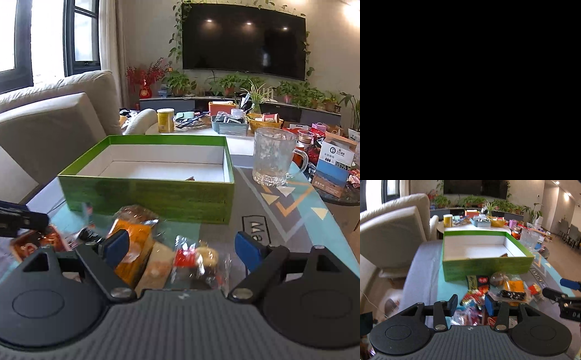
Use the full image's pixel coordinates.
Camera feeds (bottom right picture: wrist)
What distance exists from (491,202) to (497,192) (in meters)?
0.33

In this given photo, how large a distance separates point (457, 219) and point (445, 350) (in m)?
1.12

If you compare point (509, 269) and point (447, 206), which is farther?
point (447, 206)

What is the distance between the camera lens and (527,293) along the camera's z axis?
0.20 metres

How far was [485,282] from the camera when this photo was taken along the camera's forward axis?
0.769 ft

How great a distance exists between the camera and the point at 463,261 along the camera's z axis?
228 mm

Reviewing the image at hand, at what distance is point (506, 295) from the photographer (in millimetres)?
186

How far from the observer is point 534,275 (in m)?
0.32

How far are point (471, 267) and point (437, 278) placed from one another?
107 millimetres

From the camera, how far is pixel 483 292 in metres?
0.23

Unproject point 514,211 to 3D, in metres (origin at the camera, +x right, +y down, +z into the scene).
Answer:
(1.194, -1.645, 2.269)

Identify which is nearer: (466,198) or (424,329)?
(424,329)

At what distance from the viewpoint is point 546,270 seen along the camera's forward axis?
34.3 centimetres

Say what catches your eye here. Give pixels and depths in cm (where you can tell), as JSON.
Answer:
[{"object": "glass mug", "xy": [529, 239]}, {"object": "beige sofa", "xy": [394, 232], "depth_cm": 39.5}, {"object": "green box", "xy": [484, 269], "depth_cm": 25.5}]

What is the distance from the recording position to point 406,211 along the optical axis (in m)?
0.34

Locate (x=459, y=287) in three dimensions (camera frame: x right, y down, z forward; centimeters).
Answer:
(-2.8, 3.8, 26.1)

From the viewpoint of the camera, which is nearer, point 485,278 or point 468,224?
point 485,278

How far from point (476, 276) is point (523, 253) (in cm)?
21.4
